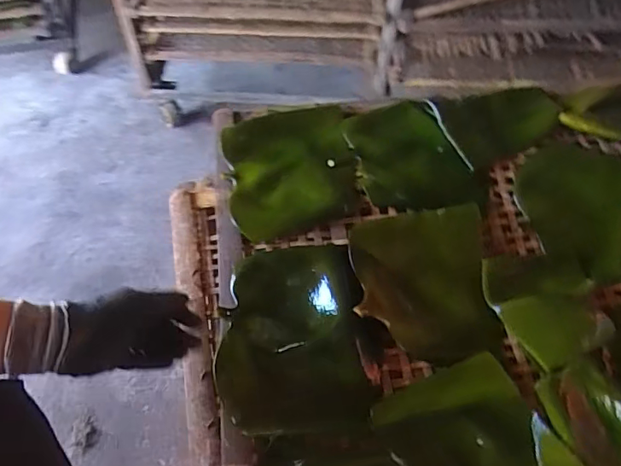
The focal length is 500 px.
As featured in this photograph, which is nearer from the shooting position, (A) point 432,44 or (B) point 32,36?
(A) point 432,44

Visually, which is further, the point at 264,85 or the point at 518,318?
the point at 264,85

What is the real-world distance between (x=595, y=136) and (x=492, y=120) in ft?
0.481

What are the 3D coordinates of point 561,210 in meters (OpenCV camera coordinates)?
(0.331, -0.030, 0.682)

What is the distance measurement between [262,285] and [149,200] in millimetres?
1393

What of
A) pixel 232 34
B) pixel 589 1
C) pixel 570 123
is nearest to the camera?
pixel 570 123

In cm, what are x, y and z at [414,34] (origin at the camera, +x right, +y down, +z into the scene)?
(34.4, -65.7, 168.6)

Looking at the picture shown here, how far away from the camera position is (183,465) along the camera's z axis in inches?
52.87

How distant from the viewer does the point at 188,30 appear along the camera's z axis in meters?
1.813

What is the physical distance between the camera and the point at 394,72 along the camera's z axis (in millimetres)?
1885

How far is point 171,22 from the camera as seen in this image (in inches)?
70.73

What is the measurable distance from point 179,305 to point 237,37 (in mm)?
1578

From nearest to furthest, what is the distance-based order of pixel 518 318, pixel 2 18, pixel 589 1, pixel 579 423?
pixel 579 423 → pixel 518 318 → pixel 589 1 → pixel 2 18

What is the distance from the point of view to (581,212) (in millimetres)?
676

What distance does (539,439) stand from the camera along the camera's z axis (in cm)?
56.6

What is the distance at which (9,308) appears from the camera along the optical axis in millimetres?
448

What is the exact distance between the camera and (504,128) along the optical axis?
0.805 meters

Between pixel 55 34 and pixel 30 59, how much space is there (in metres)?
0.203

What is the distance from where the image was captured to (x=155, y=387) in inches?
57.94

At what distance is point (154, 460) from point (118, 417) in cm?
16.3

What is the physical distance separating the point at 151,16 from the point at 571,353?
5.548 ft

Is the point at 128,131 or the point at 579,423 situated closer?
the point at 579,423

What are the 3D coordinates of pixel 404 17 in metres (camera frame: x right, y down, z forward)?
(0.313, -0.718, 1.696)
